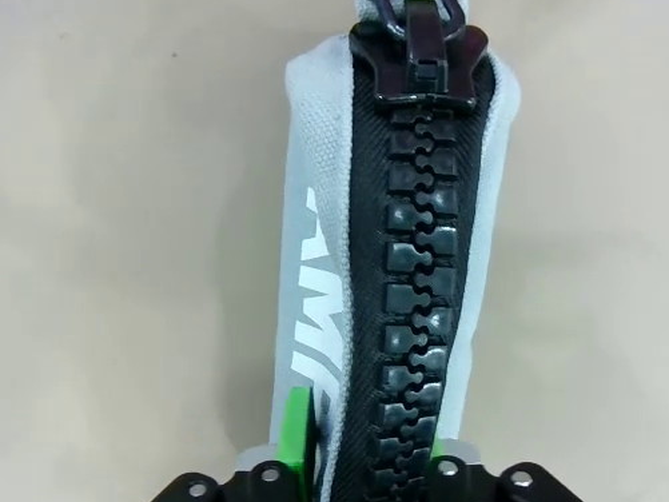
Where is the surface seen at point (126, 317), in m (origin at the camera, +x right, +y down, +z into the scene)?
(-0.091, 0.028, 0.197)

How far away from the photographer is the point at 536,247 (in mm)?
184

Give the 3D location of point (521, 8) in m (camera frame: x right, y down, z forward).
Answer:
(0.074, -0.099, 0.170)

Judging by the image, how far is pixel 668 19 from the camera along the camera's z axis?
165mm

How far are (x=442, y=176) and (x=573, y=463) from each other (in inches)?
7.15

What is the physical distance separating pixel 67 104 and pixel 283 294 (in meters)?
0.13

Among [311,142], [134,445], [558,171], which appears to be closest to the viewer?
[311,142]

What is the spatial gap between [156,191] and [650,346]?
228 millimetres

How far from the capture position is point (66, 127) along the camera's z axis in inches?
7.32

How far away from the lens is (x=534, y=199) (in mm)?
181

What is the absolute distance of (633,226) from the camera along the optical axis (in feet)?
0.59

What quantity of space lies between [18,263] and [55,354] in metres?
0.05

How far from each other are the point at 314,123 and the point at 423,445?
0.07 metres

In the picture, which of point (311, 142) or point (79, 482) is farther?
point (79, 482)

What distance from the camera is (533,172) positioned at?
0.18m

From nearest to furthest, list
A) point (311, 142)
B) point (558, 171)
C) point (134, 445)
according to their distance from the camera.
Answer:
point (311, 142)
point (558, 171)
point (134, 445)

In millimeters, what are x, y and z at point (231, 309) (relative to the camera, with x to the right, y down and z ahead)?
(-42, 23, 193)

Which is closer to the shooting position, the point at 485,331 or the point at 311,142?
the point at 311,142

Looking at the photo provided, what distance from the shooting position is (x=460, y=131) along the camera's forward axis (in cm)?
9.4

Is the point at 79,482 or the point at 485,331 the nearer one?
the point at 485,331

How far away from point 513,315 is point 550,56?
10.8cm

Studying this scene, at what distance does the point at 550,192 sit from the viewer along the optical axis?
18.0 centimetres

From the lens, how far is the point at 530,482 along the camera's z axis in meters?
0.09
